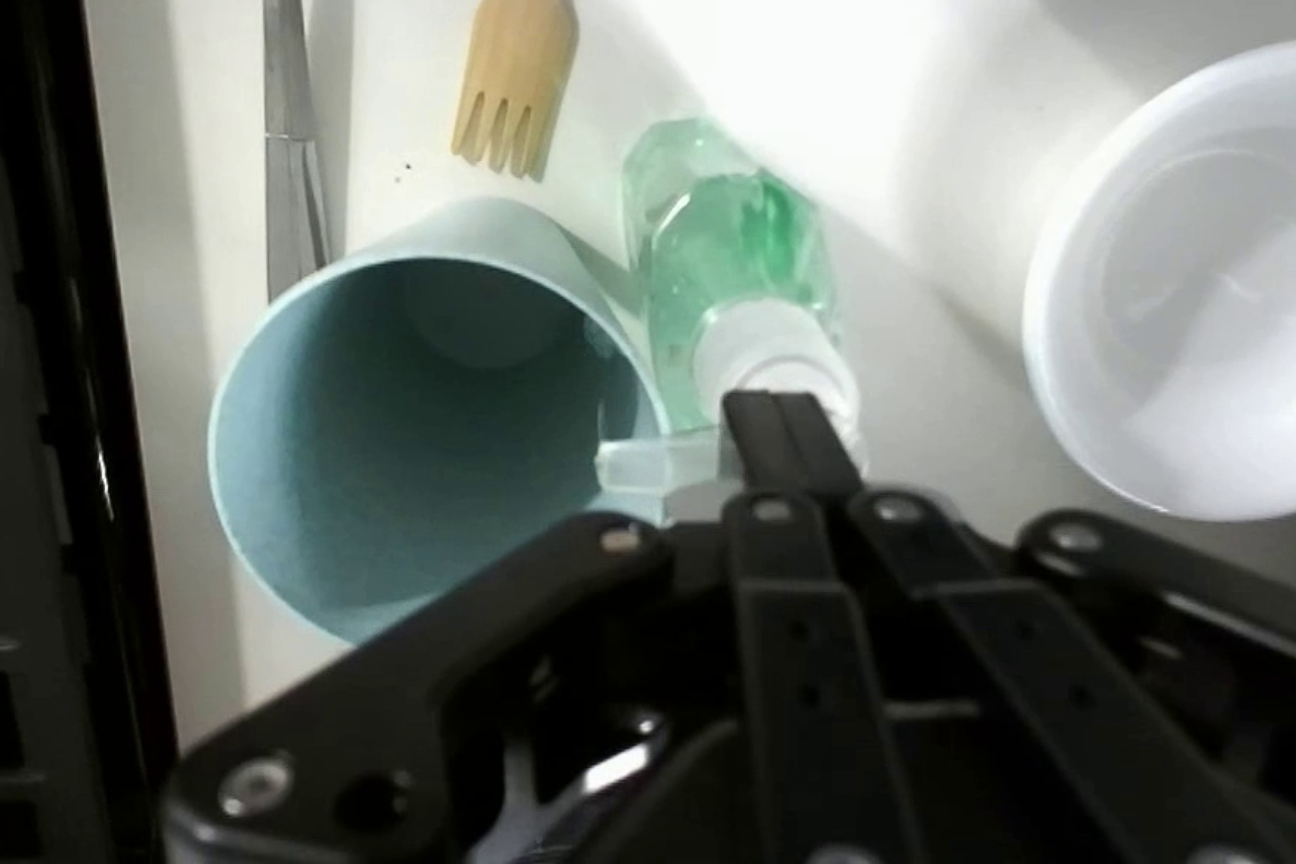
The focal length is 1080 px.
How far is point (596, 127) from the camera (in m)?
0.316
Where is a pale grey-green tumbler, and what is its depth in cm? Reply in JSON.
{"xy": [418, 434], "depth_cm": 29.3}
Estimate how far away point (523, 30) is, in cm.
30.5
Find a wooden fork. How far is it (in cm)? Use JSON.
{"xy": [523, 36], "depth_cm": 30.6}
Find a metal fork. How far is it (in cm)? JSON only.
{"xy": [285, 36], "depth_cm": 30.0}
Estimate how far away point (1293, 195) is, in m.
0.317
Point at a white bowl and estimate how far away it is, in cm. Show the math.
Position in the image: (1267, 287)
Edge pixels: (1269, 46), (1269, 517)
Apparent size = 517 - 46 = 471 px
Actual size ~ 13.6 cm
Depth = focal length * actual size / apparent size = 1080 * 13.6 / 471 = 31.2 cm
